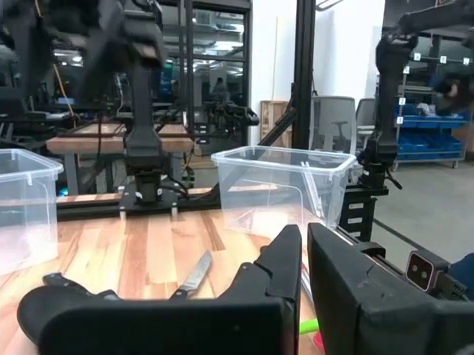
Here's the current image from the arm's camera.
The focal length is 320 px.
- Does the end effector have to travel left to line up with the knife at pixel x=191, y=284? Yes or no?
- Yes
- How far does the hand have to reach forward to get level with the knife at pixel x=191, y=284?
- Approximately 28.2 cm
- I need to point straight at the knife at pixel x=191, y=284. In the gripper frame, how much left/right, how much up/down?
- Left by 13.2 cm, down by 23.4 cm
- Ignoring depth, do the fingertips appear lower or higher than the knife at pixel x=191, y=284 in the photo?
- Higher
